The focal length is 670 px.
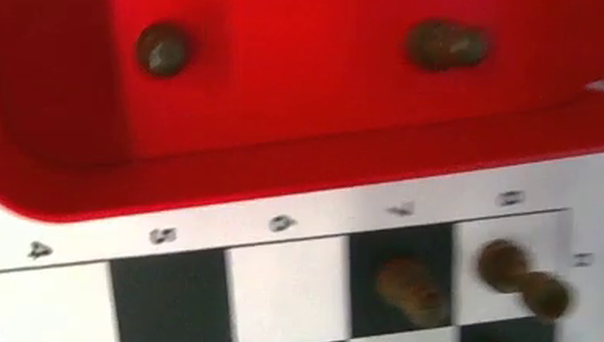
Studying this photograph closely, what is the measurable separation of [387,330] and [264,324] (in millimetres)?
42

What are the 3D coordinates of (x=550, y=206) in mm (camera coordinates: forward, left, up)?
(230, -79, -12)

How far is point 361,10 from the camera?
0.644ft

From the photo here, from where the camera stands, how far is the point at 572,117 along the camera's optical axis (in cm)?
19.9

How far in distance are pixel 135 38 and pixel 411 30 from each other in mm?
79

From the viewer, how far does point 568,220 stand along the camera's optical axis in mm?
233

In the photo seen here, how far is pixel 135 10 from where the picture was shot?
0.181m

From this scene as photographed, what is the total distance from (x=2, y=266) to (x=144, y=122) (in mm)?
62

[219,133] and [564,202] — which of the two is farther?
[564,202]

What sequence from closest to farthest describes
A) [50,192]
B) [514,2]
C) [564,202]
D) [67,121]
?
[50,192], [67,121], [514,2], [564,202]

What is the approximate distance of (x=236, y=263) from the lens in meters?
0.208

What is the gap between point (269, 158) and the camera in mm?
185

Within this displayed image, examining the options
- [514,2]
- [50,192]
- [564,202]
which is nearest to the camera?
[50,192]

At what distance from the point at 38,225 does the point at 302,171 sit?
0.083 meters

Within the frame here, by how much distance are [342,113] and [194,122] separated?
0.145ft

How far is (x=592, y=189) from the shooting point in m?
0.232

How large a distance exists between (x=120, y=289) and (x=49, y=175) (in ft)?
0.155

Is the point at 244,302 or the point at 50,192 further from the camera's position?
the point at 244,302

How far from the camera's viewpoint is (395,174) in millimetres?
163

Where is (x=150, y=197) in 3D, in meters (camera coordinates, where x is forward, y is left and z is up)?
(0.152, 0.035, -0.006)

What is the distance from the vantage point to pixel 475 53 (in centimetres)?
17.9

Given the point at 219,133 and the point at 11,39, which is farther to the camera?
the point at 219,133

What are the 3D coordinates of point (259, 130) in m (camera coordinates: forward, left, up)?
(0.198, 0.013, 0.012)
